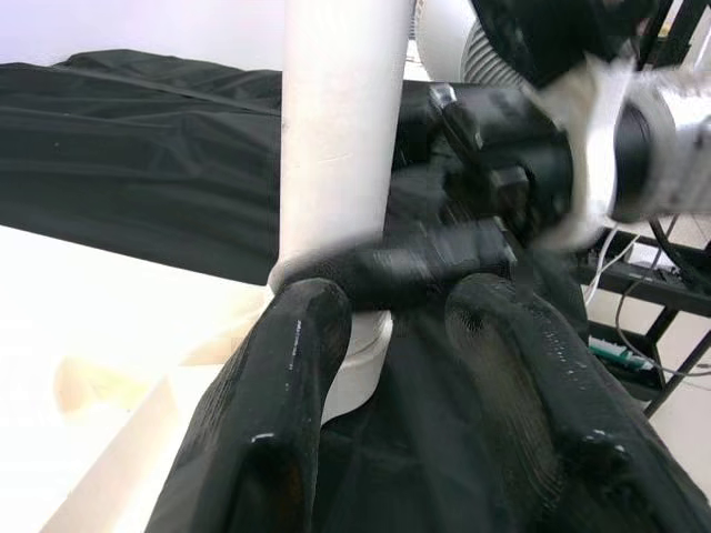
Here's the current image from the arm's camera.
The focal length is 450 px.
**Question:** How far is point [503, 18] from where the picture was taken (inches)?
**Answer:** Approximately 4.7 in.

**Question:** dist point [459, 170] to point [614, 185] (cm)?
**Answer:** Estimated: 5.2 cm.

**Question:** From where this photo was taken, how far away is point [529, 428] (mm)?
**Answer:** Its depth is about 62 mm.

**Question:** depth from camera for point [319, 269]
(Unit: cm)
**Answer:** Depth: 13.0 cm.

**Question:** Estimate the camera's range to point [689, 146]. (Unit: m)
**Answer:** Roughly 0.161 m.

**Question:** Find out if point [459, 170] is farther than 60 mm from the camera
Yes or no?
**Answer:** Yes

